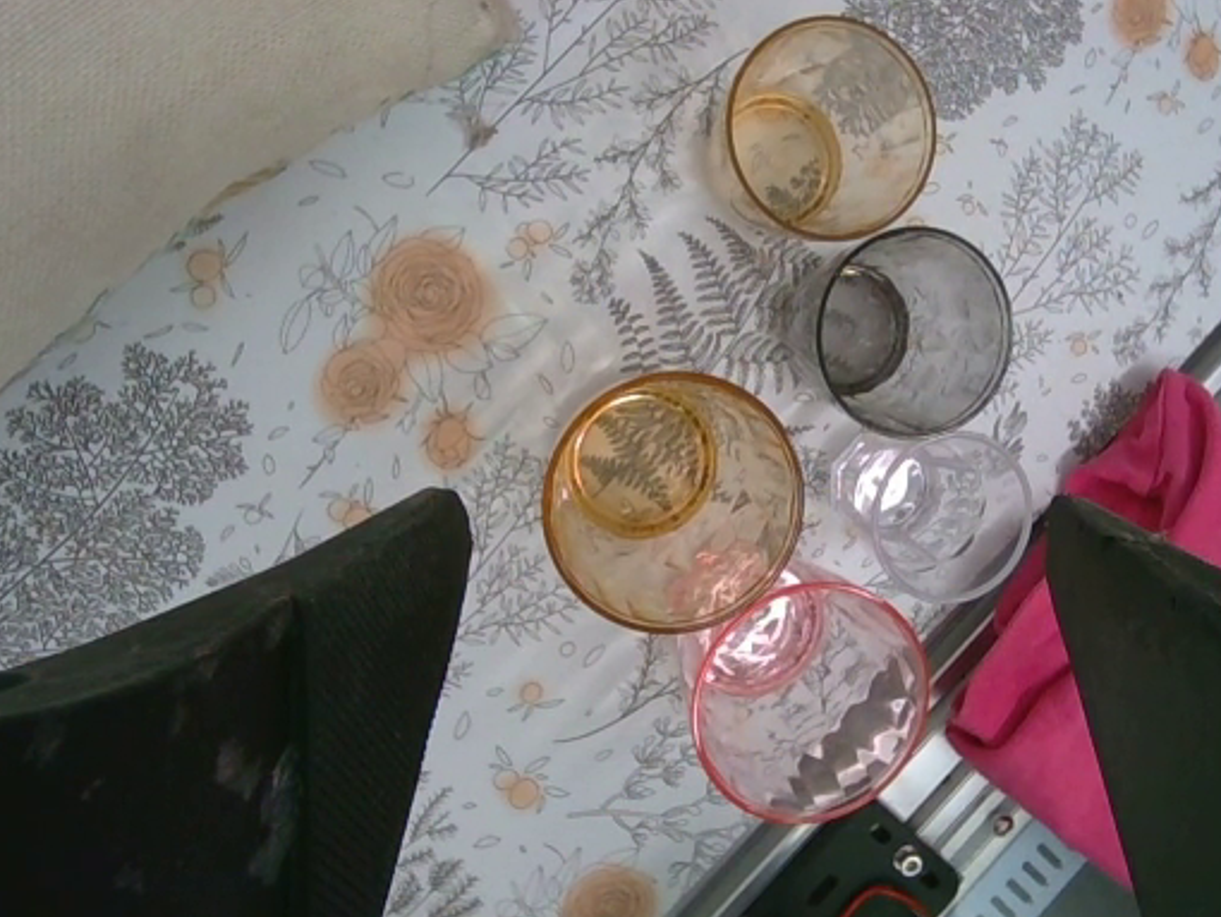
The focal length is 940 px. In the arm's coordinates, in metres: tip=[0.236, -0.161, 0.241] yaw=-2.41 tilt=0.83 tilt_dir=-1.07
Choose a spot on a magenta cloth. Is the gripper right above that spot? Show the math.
Magenta cloth: pixel (1181, 475)
Spot straight below the gripper: (620, 404)
Offset right in the picture: about 0.233 m
Offset up in the picture: about -0.033 m
Picture right, in the arm's axes = (cos(yaw), sin(yaw)) = (cos(-2.41), sin(-2.41)) = (-0.744, -0.668)
Picture up, in the arm's axes = (-sin(yaw), cos(yaw)) = (0.668, -0.744)
Move = offset right * picture right + offset up * picture up = 0.233 * (-0.744, -0.668) + (-0.033) * (0.668, -0.744) = (-0.195, -0.131) m
Goal = tip + move = (0.236, -0.161) + (-0.195, -0.131) = (0.041, -0.292) m
Distance to move = sqrt((-0.195)^2 + (-0.131)^2) = 0.235 m
Lined up (within 0.02 m)? 0.235 >= 0.02, so no
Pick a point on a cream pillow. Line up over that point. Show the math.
Cream pillow: pixel (209, 3)
Spot straight below the gripper: (620, 404)
Offset right in the picture: about -0.112 m
Offset up in the picture: about 0.113 m
Picture right, in the arm's axes = (cos(yaw), sin(yaw)) = (cos(-2.41), sin(-2.41)) = (-0.744, -0.668)
Picture up, in the arm's axes = (-sin(yaw), cos(yaw)) = (0.668, -0.744)
Move = offset right * picture right + offset up * picture up = -0.112 * (-0.744, -0.668) + 0.113 * (0.668, -0.744) = (0.159, -0.009) m
Goal = tip + move = (0.236, -0.161) + (0.159, -0.009) = (0.395, -0.170) m
Distance to move = sqrt(0.159^2 + (-0.009)^2) = 0.159 m
Lined up before the move (within 0.02 m)? 0.159 >= 0.02, so no
